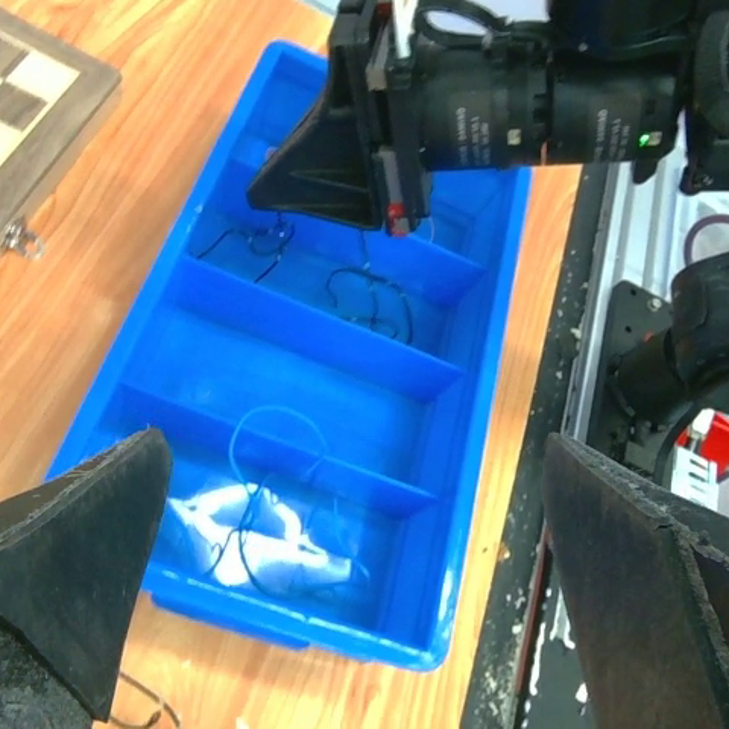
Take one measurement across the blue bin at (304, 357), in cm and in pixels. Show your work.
Real size ≈ 19.8 cm
Edge pixels: (144, 282), (481, 454)
Apparent size = sqrt((481 - 144)^2 + (454 - 282)^2) = 378 px
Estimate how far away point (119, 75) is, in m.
0.455
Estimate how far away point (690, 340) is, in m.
0.414
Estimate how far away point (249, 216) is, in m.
0.454
